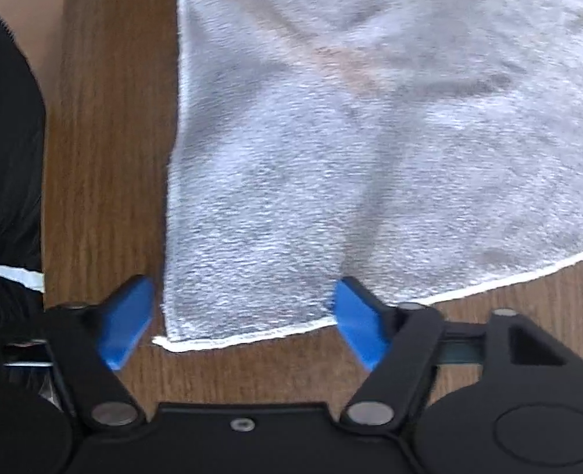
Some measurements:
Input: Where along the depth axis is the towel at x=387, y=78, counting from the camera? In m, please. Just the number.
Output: 0.194
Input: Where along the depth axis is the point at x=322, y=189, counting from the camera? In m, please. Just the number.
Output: 0.180
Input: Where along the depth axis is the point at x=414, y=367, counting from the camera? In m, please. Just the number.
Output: 0.075
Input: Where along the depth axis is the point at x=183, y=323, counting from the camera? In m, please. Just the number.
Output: 0.163
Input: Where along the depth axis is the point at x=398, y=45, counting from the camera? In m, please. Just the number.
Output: 0.199
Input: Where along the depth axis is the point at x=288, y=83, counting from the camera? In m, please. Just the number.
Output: 0.187
